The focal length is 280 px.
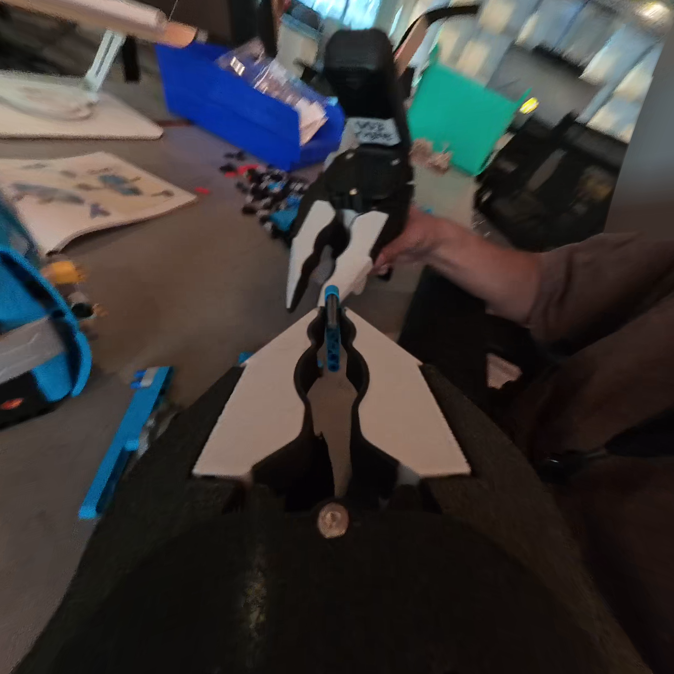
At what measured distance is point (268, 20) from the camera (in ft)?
4.58

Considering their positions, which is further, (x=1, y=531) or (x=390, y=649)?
(x=1, y=531)

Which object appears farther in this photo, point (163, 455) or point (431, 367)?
point (431, 367)

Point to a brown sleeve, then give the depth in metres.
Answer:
[590,277], 0.320 metres

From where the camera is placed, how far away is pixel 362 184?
23.9 centimetres

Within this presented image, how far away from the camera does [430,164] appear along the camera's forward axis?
1055mm

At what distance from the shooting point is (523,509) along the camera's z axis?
5.7cm

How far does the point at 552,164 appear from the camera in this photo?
3.854ft

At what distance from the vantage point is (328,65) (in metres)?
0.18

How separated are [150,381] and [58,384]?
4.3cm

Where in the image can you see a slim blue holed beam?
[332, 339]

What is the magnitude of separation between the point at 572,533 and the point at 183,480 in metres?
0.31

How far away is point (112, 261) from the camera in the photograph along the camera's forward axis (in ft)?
0.83

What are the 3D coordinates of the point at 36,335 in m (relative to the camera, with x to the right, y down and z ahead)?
(-0.134, -0.001, 0.126)

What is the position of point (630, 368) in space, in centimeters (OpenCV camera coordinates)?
(25.9, 2.8, 25.0)

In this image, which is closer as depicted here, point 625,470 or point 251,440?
point 251,440

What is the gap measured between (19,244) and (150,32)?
1.406 feet

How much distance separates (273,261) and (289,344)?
0.840 ft

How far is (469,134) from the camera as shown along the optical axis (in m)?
1.14
